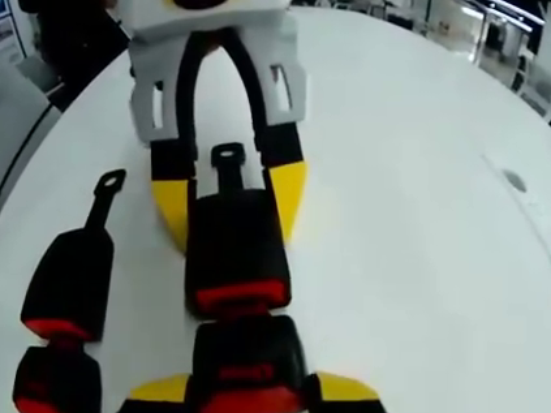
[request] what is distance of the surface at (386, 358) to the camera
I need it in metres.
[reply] 0.121 metres
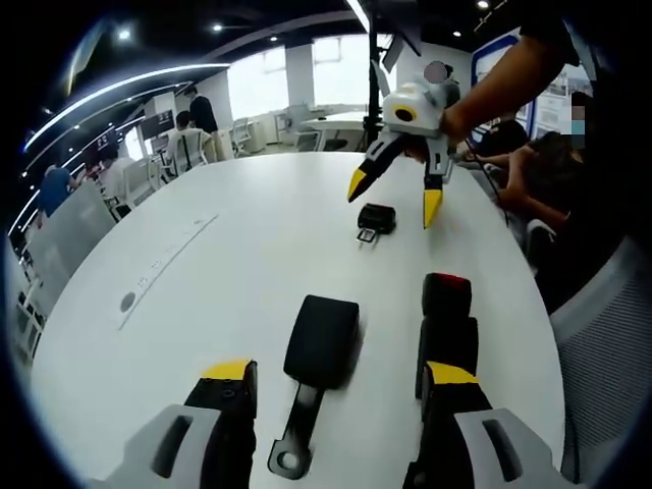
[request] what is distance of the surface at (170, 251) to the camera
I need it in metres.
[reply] 0.313 metres
